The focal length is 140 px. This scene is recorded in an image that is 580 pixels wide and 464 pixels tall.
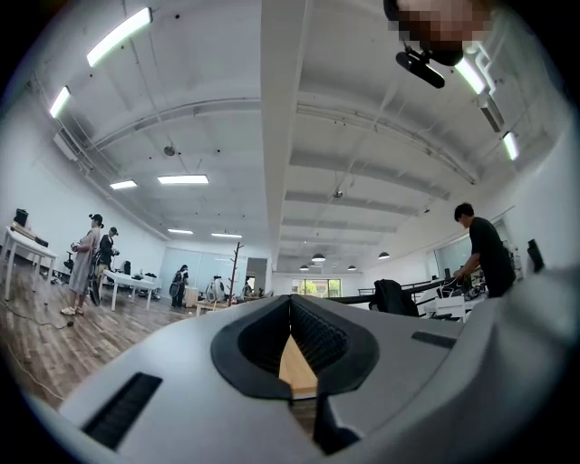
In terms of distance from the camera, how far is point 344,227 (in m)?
5.453

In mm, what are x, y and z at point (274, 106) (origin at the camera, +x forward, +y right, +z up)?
(731, -105, 836)

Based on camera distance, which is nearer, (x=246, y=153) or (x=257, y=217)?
(x=246, y=153)

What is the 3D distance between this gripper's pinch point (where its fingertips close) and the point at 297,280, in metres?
6.638

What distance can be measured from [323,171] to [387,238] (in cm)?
552.3

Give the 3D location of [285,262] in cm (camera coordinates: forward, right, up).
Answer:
(687.7, -19.3, -163.9)

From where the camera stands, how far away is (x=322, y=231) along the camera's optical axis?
5817 mm

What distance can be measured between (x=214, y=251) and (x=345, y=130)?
633.2 centimetres

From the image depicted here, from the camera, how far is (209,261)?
5422mm

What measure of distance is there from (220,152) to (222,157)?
5.01 inches

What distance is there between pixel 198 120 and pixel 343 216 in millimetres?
5105

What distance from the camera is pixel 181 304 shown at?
145.46 inches

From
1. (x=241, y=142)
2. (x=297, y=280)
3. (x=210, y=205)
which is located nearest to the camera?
(x=241, y=142)

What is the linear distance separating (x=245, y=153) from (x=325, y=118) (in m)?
1.777

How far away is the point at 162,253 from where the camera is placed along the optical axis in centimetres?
513.4

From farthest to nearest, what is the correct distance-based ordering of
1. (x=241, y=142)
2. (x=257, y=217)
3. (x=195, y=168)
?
(x=257, y=217)
(x=195, y=168)
(x=241, y=142)

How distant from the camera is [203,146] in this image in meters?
2.356

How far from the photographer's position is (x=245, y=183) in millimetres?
3527

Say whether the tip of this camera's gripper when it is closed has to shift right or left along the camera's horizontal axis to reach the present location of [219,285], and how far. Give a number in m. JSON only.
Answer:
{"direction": "left", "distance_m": 1.292}

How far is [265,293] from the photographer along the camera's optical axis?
18.027 ft

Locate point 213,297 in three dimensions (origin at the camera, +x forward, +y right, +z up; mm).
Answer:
(2061, -1326, -1174)

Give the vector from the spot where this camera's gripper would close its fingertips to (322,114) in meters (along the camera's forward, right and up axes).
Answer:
(1.546, 0.477, 1.788)

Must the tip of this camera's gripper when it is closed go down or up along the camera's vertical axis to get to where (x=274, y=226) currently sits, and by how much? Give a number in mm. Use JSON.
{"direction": "up", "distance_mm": 134}

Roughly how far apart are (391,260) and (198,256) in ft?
30.159

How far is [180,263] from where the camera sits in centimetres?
515.3

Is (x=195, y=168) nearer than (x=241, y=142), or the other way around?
(x=241, y=142)

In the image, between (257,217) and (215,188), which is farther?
(257,217)
